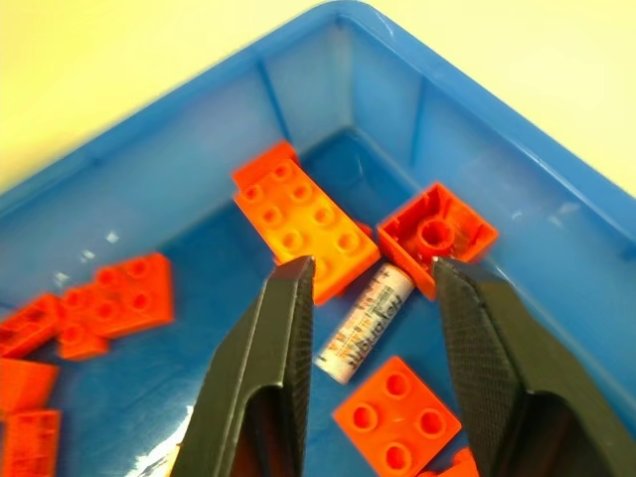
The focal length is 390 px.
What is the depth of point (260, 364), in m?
0.063
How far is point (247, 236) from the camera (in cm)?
18.4
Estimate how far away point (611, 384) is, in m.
0.130
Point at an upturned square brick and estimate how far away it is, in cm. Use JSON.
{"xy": [435, 236], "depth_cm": 15.2}
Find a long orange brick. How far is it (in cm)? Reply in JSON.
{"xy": [303, 224], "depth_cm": 16.0}
